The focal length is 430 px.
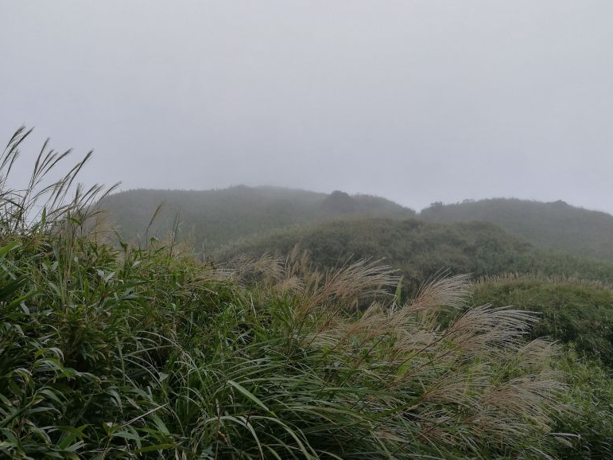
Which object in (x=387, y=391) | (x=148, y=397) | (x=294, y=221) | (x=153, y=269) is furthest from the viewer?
(x=294, y=221)

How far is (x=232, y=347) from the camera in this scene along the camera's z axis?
2412 mm

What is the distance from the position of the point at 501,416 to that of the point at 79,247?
2.70m

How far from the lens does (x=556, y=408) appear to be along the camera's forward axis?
9.14ft

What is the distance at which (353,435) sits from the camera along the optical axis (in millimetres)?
1939

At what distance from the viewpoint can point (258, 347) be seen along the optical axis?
250 cm

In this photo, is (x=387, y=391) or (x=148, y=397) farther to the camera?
(x=387, y=391)

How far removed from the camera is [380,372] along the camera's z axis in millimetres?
2437

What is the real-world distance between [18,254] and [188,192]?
142ft

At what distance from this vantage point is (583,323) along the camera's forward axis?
27.9ft

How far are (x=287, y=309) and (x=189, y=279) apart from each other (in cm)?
72

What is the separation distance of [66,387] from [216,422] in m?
0.61

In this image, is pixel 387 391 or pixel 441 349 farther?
pixel 441 349

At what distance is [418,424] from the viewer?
213 centimetres

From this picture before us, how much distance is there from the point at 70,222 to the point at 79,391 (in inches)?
37.6

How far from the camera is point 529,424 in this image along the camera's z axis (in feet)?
8.24

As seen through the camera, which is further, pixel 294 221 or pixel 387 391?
pixel 294 221

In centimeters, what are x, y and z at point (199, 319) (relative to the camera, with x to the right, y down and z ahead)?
(-69, 58, 273)

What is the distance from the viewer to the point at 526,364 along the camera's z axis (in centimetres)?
399

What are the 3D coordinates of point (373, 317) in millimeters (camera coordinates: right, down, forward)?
(417, 555, 2755)

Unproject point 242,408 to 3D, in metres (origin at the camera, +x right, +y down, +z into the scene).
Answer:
(-0.29, 0.81, 1.93)

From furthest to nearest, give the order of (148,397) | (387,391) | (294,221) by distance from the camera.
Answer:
(294,221), (387,391), (148,397)

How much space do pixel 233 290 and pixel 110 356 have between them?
1.36 m
